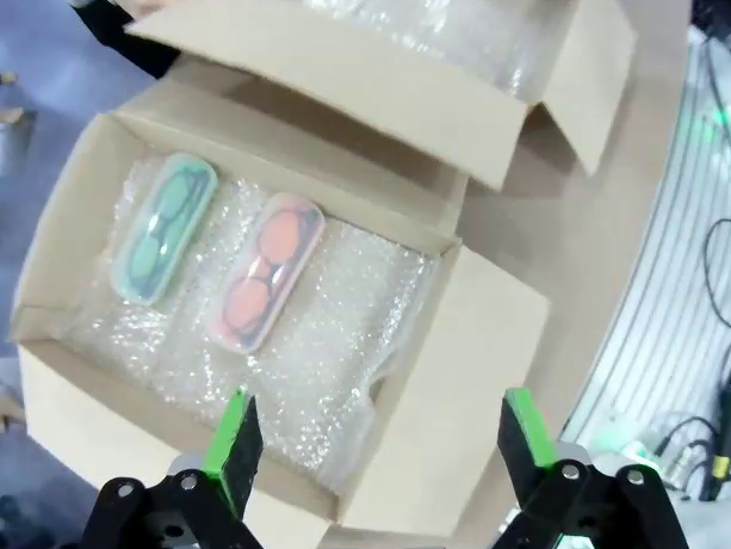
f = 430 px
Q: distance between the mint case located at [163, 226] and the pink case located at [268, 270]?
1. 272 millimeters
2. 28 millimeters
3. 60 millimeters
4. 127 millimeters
4
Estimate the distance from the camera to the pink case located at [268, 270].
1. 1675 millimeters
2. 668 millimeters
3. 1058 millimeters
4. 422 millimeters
4
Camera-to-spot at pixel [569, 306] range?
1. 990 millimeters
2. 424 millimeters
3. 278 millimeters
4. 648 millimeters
2
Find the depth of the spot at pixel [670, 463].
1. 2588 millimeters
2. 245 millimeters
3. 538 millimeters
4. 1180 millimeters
3
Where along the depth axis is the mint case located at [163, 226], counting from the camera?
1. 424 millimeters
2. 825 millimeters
1
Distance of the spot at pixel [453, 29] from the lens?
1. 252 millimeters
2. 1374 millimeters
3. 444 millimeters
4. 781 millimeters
3
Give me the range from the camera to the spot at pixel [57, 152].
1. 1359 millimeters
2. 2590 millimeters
1
